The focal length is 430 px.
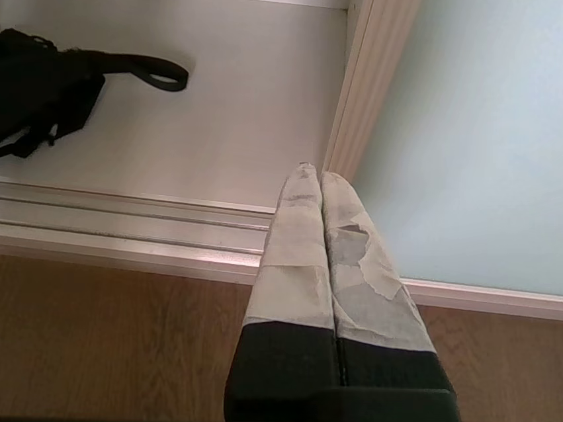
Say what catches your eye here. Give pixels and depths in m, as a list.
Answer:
- door (526, 130): 0.290 m

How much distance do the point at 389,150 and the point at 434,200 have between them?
3.89 inches

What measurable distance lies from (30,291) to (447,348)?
2.220 ft

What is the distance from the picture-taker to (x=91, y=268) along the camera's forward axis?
70.0cm

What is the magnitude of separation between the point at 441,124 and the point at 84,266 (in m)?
0.618

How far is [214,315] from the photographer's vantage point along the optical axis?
680 millimetres

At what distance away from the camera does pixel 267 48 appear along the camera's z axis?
80.8 cm

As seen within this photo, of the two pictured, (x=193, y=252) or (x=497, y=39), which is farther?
(x=193, y=252)

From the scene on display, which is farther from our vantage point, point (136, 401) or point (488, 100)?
point (136, 401)

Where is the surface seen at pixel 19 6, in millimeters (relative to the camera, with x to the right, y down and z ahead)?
(-520, -407, 825)

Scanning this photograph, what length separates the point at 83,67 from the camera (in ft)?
2.250

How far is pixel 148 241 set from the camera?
65.6 cm

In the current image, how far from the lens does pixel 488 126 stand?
289mm

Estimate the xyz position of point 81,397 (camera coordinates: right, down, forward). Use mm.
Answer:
(-293, 275, 620)

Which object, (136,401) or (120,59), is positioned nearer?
(136,401)

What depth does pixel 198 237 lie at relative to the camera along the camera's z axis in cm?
66.1

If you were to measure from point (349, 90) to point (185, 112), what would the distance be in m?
0.526

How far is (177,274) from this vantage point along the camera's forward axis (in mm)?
698
